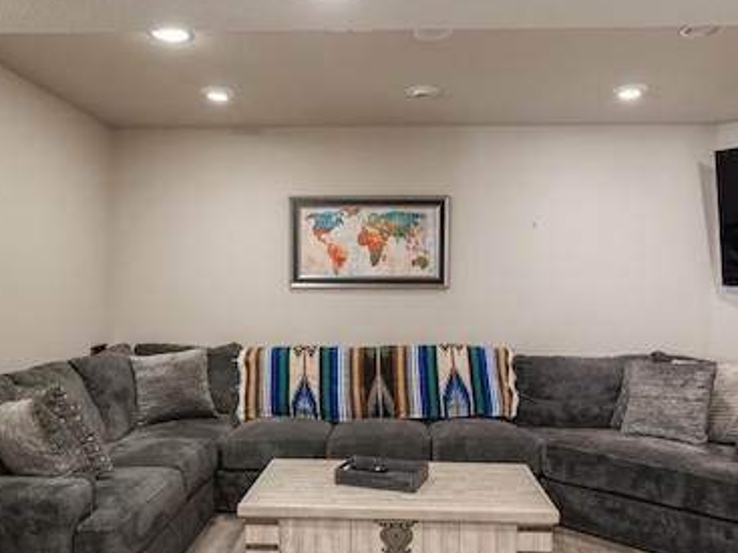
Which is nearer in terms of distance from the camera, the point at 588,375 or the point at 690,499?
the point at 690,499

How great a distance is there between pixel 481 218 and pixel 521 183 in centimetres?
38

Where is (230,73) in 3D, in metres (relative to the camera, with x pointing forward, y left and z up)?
(3.05, 0.72, 1.07)

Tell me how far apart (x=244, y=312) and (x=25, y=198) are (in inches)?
57.7

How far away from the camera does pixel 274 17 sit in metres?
1.93

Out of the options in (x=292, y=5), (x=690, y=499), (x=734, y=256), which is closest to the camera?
(x=292, y=5)

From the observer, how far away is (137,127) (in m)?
4.18

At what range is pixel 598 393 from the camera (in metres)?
3.32

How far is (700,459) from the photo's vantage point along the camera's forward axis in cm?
248

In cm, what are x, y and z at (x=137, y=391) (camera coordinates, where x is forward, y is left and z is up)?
(349, 143, -73)

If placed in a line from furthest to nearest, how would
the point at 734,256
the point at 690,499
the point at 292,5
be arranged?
the point at 734,256
the point at 690,499
the point at 292,5

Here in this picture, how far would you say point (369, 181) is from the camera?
13.1ft

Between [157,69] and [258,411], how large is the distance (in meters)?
2.06

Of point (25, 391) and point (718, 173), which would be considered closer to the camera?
point (25, 391)

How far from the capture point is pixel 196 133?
4145mm

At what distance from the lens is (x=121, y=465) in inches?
106

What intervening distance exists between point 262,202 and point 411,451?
2110 mm

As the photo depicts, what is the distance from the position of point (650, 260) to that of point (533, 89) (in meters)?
1.55

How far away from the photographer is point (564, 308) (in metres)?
3.81

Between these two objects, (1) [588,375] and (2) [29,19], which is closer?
(2) [29,19]

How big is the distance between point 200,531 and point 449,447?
4.66 ft

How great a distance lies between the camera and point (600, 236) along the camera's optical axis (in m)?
3.78

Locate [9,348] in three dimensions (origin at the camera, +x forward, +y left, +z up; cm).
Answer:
(306, 190, -40)
